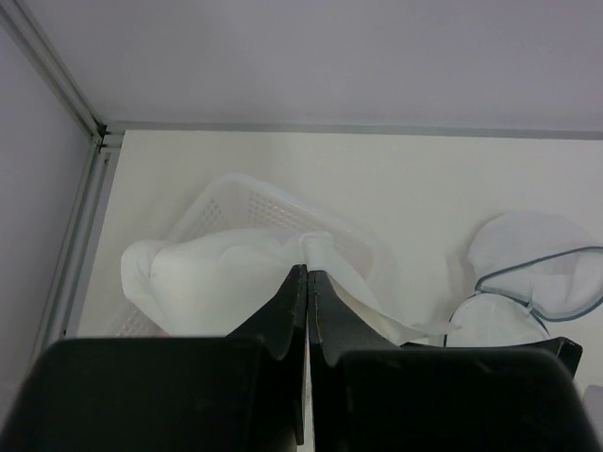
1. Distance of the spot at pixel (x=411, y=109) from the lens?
27.2 in
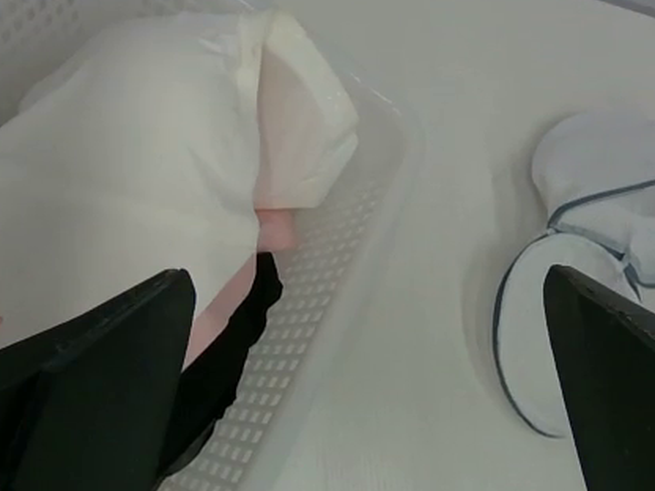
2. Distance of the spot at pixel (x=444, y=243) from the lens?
20.2 in
